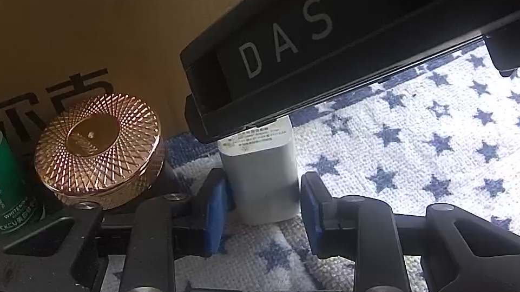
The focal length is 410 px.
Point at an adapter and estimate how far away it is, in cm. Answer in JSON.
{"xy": [264, 180], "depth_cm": 12.9}
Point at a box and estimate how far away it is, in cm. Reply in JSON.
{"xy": [101, 10], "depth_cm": 12.7}
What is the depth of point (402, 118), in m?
0.197
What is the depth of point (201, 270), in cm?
13.6
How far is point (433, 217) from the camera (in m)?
0.087
